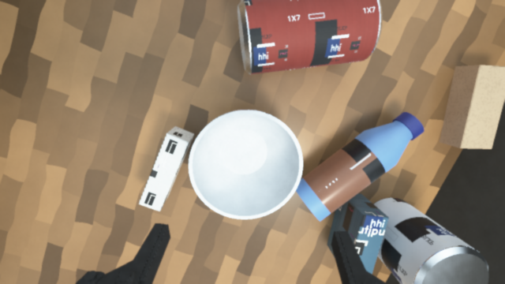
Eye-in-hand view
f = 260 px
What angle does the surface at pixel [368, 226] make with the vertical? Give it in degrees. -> 90
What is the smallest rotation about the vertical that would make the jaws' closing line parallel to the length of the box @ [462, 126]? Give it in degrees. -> 89
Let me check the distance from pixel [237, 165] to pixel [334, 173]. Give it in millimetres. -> 110
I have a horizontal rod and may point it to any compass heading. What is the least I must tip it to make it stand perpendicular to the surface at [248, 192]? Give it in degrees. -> 31
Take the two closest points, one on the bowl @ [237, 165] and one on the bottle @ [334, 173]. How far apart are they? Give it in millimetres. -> 16
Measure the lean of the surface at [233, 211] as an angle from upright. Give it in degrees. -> 5
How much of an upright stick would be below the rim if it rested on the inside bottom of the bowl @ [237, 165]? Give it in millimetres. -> 54
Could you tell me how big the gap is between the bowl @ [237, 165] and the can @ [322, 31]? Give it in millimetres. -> 34
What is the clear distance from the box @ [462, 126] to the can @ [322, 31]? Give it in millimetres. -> 126
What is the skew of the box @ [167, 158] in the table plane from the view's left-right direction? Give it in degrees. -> 65
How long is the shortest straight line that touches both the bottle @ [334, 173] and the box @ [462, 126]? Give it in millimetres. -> 48
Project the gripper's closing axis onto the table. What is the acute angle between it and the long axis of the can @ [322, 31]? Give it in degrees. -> 8
